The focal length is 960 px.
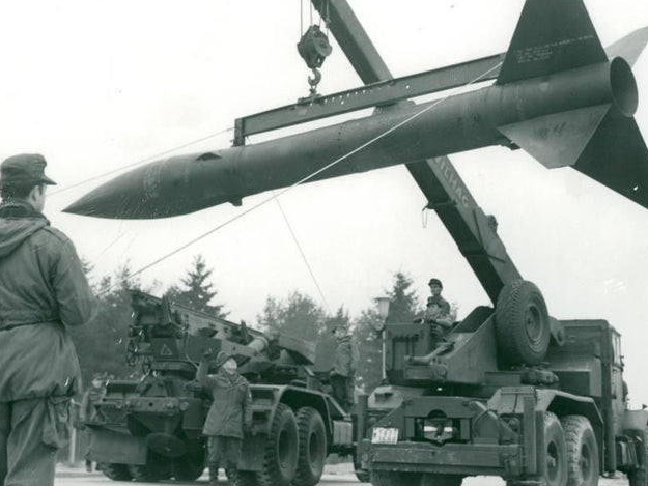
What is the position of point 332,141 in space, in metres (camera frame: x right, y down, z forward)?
(0.07, -0.88, 8.27)

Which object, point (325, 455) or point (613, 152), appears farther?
point (325, 455)

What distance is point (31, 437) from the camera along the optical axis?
340 cm

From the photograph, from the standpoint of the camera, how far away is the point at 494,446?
29.8 feet

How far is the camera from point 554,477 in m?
9.59

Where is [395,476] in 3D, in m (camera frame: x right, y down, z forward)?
(0.75, 2.46, 10.20)

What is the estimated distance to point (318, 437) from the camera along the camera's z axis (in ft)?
42.6

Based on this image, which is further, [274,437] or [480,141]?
[274,437]

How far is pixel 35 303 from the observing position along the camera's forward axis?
3504 millimetres

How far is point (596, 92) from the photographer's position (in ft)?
23.9

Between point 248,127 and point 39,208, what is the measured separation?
528 cm

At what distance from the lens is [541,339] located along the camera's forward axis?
10.7m

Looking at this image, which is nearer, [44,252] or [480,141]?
[44,252]

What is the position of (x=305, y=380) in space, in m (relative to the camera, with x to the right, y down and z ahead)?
(-0.27, 1.98, 13.84)

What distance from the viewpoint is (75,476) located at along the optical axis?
13624mm

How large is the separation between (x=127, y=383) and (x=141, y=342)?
999 millimetres

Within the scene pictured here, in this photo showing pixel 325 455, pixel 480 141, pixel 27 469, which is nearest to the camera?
pixel 27 469

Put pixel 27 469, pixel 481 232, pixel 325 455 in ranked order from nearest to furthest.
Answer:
pixel 27 469 < pixel 481 232 < pixel 325 455

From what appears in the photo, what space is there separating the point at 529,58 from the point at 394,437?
13.7ft

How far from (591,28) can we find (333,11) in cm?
316

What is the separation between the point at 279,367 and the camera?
13.5m

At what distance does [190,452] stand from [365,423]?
124 inches

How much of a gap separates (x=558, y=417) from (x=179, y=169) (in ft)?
16.7
